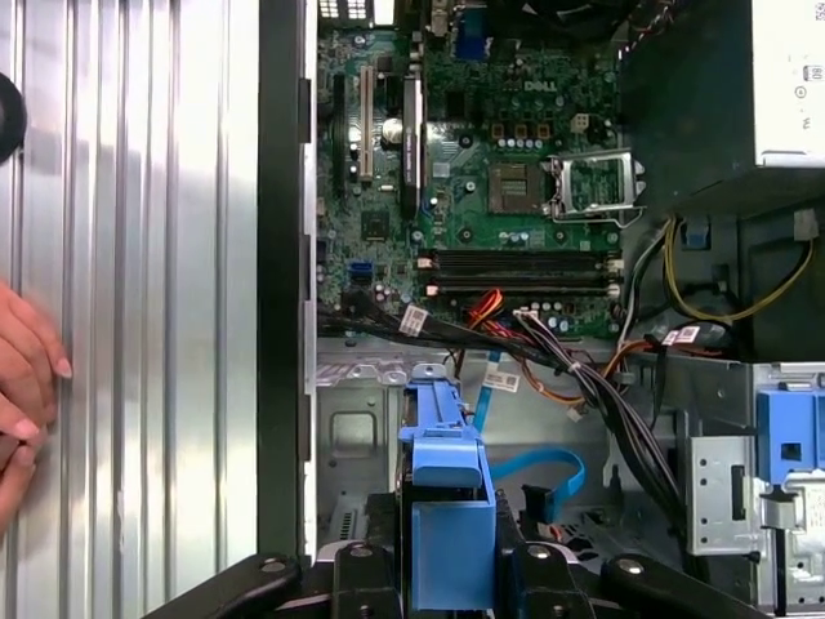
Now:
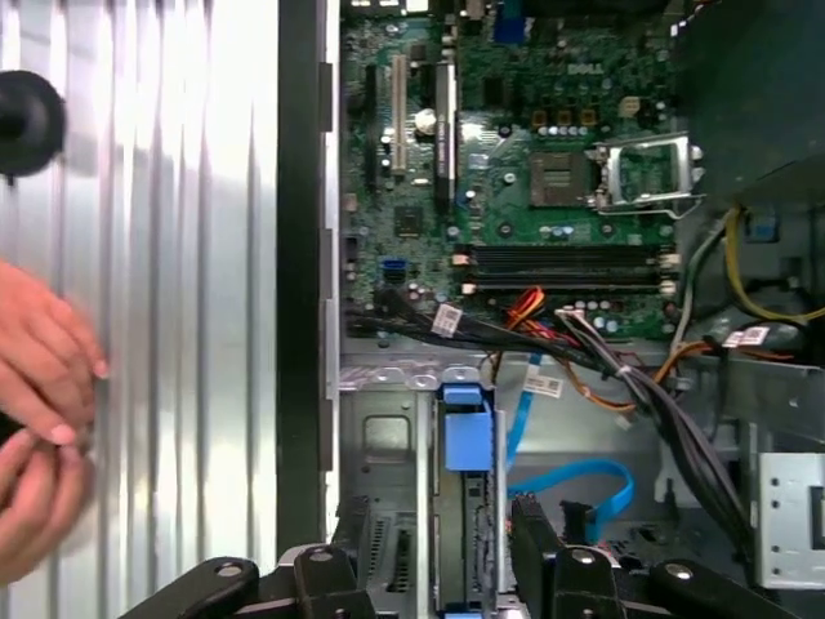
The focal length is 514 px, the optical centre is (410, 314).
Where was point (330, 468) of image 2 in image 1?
[308, 460]
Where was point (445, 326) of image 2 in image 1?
[412, 326]
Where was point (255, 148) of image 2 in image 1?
[223, 149]
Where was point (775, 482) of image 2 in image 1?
[703, 463]
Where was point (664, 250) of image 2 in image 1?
[611, 256]
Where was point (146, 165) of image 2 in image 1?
[111, 165]
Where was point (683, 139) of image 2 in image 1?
[627, 155]
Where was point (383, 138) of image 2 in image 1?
[351, 145]
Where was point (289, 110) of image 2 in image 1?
[269, 121]
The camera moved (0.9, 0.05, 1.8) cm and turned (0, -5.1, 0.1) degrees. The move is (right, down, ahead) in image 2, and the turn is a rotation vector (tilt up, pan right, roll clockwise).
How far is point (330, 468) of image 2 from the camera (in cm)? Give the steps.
Same point in image 1: (308, 460)
Lens distortion: small
With the camera's turn undone = (308, 460) rotated by (0, 5.1, -0.1) degrees = (355, 458)
Shift in x = 355 - 330 = 25 px
Pixels from centre = 355 - 410 = -55 px
Depth = (focal length * move right - pixels from centre * move ahead) / shift = (514 * 0.9 - (-55) * 1.8) / 25 = (462.6 - (-99)) / 25 = 561.6 / 25 = 22.5 cm
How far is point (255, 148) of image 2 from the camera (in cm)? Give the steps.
Same point in image 1: (223, 149)
Lens distortion: small
With the camera's turn undone = (223, 149) rotated by (0, 5.1, -0.1) degrees = (273, 154)
Shift in x = 273 - 255 = 18 px
Pixels from centre = 273 - 410 = -137 px
Depth = (focal length * move right - pixels from centre * move ahead) / shift = (514 * 0.9 - (-137) * 1.8) / 18 = (462.6 - (-246.6)) / 18 = 709.2 / 18 = 39.4 cm
